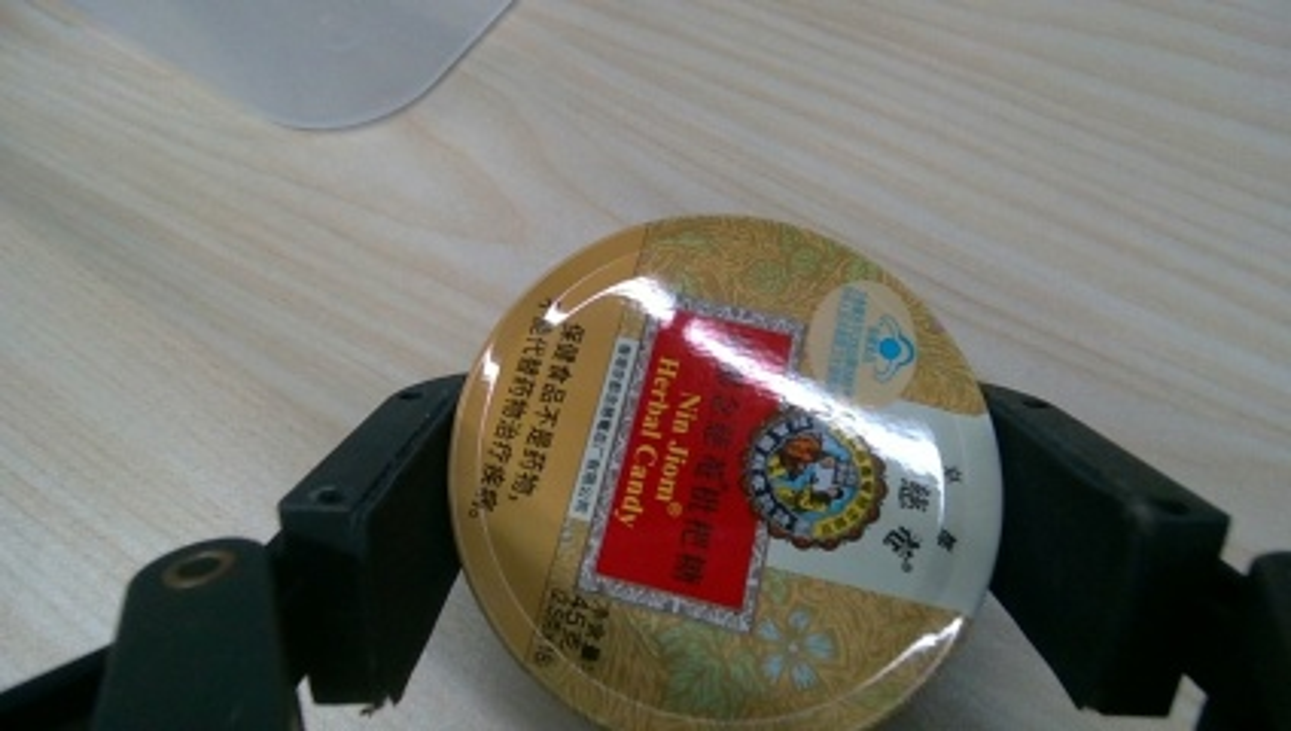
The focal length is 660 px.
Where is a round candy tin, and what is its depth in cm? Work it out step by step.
Pixel: (729, 464)
Endpoints: (452, 472), (997, 472)
Apparent span = 997 - 452 = 545 px
Physical span ≈ 6.0 cm
Distance from the camera = focal length * physical span / apparent span = 660 * 6.0 / 545 = 7.3 cm
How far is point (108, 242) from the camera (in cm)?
13.7
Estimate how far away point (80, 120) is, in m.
0.148
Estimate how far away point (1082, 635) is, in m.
0.068
